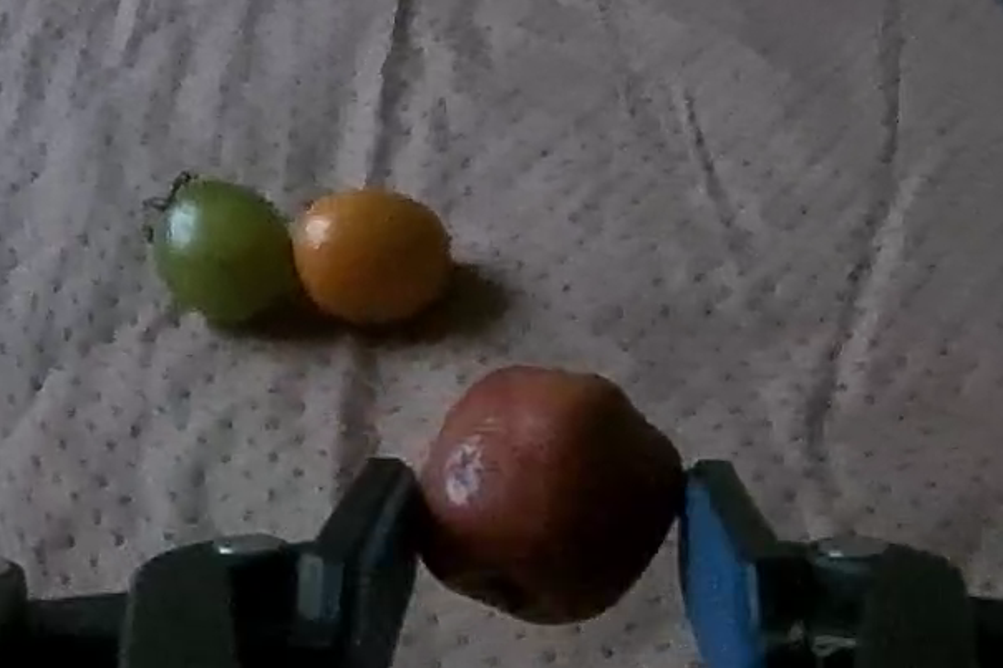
If I poke the right side of the small orange fruit at (x=372, y=252), as seen in the image, does it move closer to the dark red fruit at (x=549, y=514)?
a. yes
b. no
b. no
Numbering the items starting from the image's right edge, which gets number 1, the green fruit at (x=218, y=249) or the dark red fruit at (x=549, y=514)?
a. the green fruit
b. the dark red fruit
b. the dark red fruit
In the picture, if the green fruit at (x=218, y=249) slid a little to the left, would the sideways gap between the green fruit at (x=218, y=249) and the small orange fruit at (x=372, y=252) widen?
a. no
b. yes
b. yes
Suppose a sound pulse were emitted from the camera. Which would it hit sooner, the dark red fruit at (x=549, y=514) or the small orange fruit at (x=372, y=252)?
a. the small orange fruit
b. the dark red fruit
b. the dark red fruit
